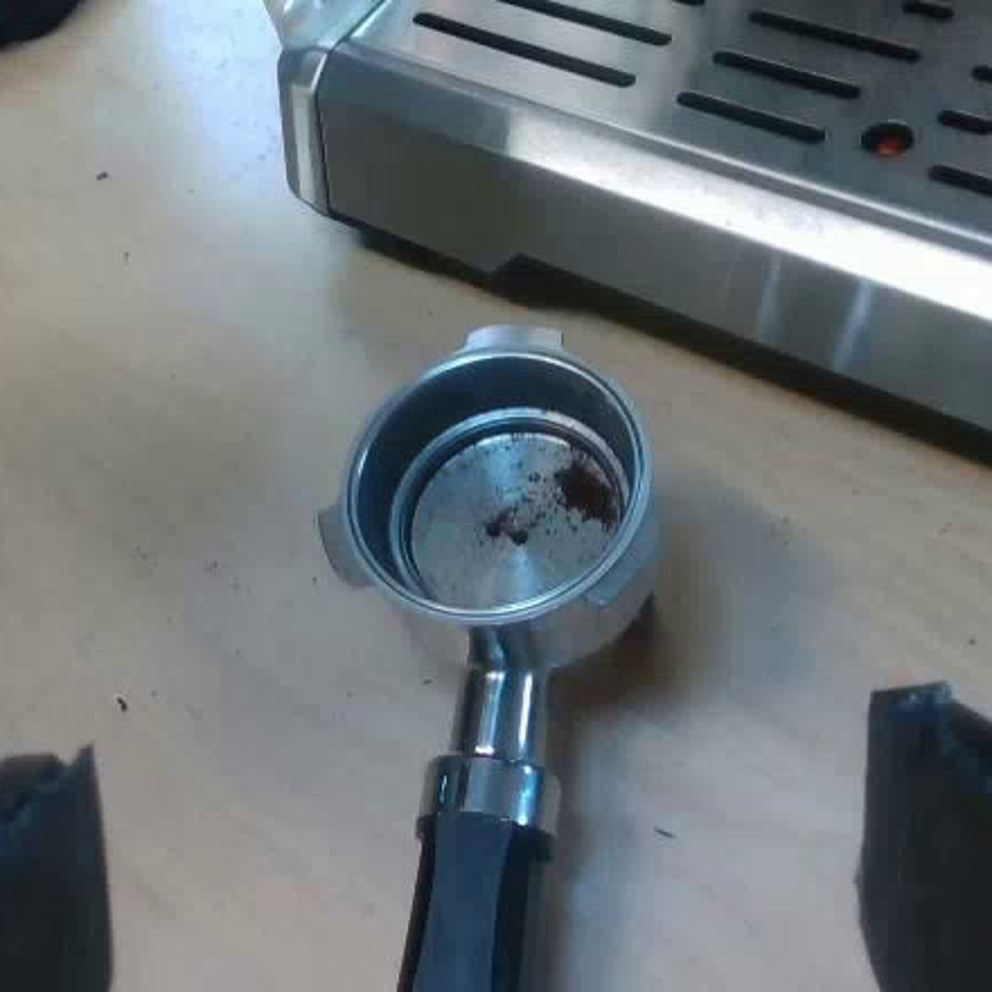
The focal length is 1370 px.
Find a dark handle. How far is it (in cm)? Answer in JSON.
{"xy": [479, 875], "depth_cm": 24.6}
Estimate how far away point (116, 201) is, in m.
0.429
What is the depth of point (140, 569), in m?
0.344
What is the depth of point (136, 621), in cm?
33.6
